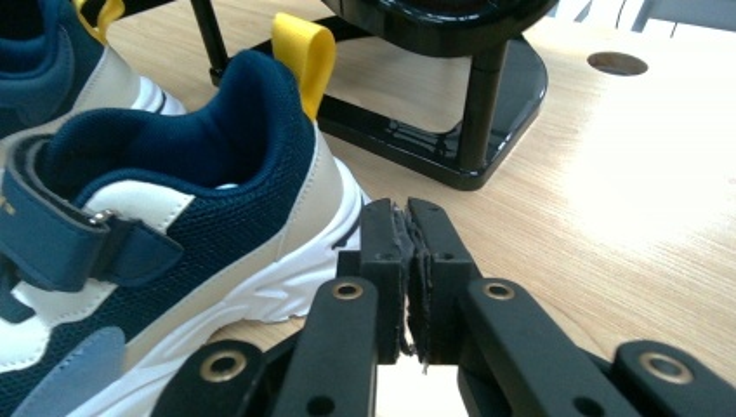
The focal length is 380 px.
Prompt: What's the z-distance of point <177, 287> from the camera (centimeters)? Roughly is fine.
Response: 13 centimeters, roughly.

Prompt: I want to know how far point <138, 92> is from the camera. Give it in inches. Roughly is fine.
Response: 10 inches.

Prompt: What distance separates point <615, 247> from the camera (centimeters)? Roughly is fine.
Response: Somewhere near 20 centimeters.

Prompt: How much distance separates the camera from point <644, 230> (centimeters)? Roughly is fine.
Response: Maybe 21 centimeters.

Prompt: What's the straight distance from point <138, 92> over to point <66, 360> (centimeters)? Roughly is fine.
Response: Best guess: 19 centimeters.

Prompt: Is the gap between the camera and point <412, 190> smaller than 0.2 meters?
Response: No.

